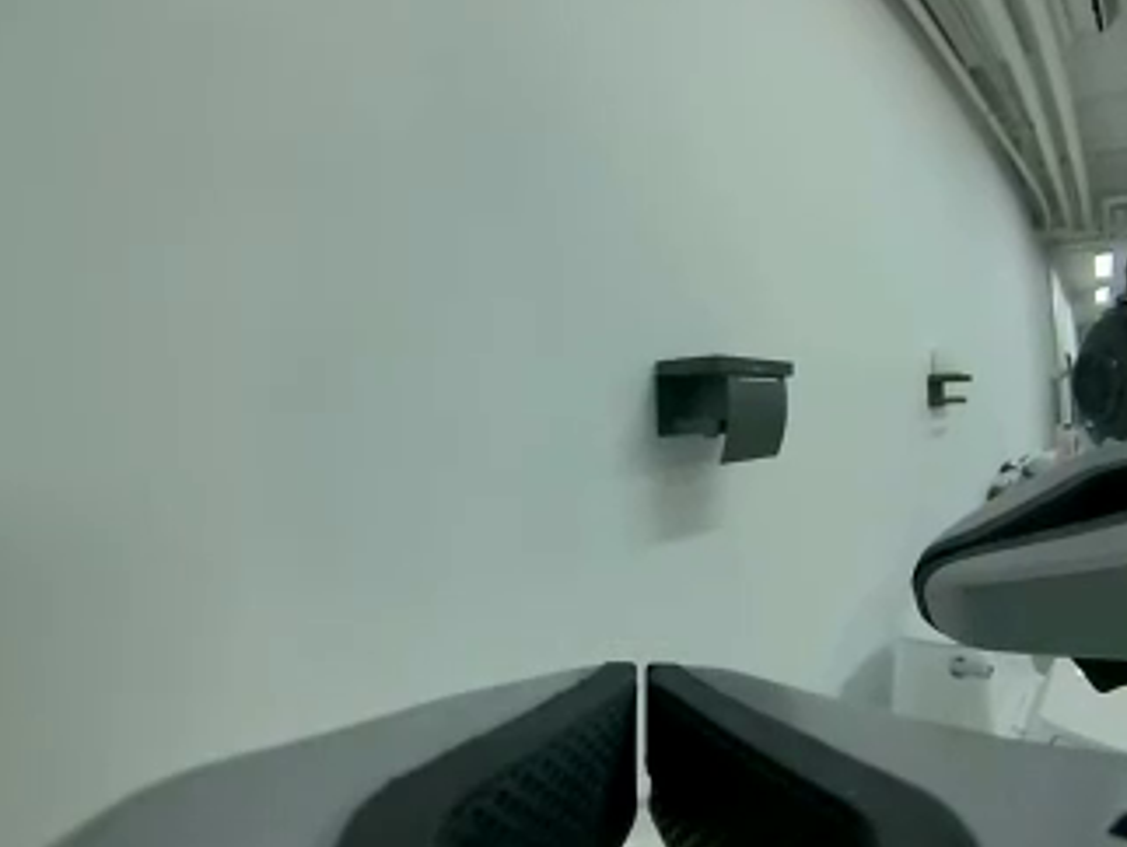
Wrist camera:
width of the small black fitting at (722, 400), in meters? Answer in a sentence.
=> For the small black fitting at (722, 400), the width is 0.101 meters.
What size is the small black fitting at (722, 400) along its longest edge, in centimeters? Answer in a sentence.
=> The real-world length of the small black fitting at (722, 400) comes to approximately 17.2 centimeters.
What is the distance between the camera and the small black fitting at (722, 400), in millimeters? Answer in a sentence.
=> The distance between the lens and the small black fitting at (722, 400) is 620 millimeters.
